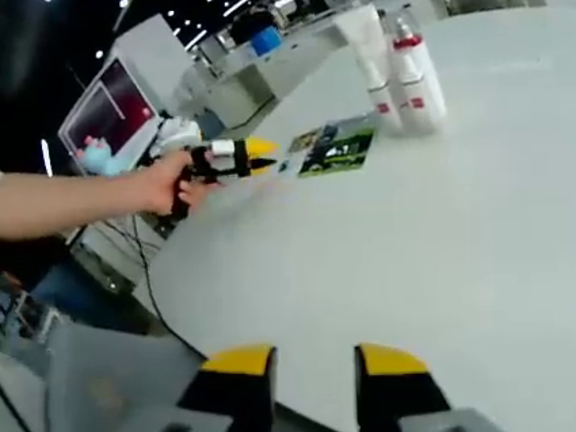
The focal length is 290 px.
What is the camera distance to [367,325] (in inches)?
8.55

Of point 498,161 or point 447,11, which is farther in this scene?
point 447,11

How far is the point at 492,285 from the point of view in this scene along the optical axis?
17.4 cm

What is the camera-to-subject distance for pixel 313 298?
0.886ft

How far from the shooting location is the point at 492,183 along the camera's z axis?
0.232m

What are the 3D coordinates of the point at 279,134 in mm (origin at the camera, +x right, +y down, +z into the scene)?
(-20, -187, 635)

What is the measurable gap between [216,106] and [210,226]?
3.724 metres

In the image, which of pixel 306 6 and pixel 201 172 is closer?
pixel 201 172

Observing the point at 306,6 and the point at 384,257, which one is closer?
the point at 384,257

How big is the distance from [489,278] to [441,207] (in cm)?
9.5

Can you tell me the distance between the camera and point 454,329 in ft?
0.561

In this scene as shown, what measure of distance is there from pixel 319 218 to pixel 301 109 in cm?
43.5

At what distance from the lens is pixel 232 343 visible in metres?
0.286

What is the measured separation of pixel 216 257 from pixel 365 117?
1.140 ft

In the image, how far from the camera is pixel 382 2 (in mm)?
2005

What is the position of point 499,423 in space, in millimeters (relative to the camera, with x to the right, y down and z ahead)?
(131, 134, 105)

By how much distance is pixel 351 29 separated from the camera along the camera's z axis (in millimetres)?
308

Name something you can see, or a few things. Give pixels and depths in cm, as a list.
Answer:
- screen [110,113]: 65.0 cm
- round white table [537,228]: 17.4 cm
- taller white tube [363,44]: 31.5 cm
